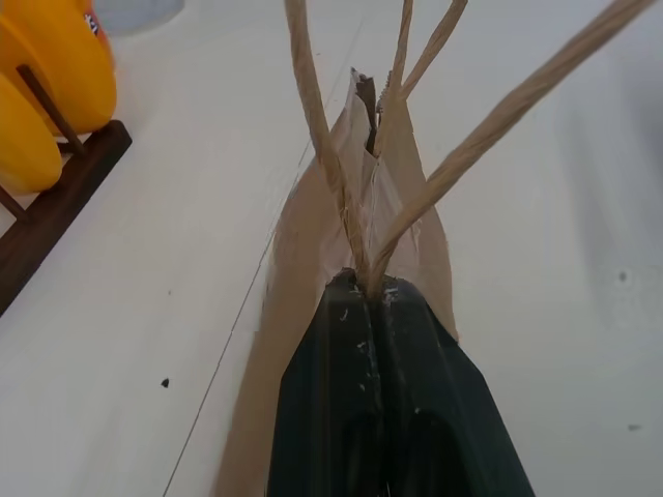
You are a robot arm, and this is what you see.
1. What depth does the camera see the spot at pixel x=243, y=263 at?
The spot at pixel x=243, y=263 sits about 282 millimetres away.
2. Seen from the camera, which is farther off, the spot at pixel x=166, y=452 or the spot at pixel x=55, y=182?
The spot at pixel x=55, y=182 is deeper.
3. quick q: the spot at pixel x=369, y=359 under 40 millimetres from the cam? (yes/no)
no
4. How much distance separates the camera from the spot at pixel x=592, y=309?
That's 237 millimetres.
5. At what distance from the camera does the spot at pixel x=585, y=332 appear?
Looks like 229 millimetres.
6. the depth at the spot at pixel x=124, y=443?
That's 219 millimetres.
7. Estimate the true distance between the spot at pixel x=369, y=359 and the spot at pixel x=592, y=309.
About 228 millimetres.
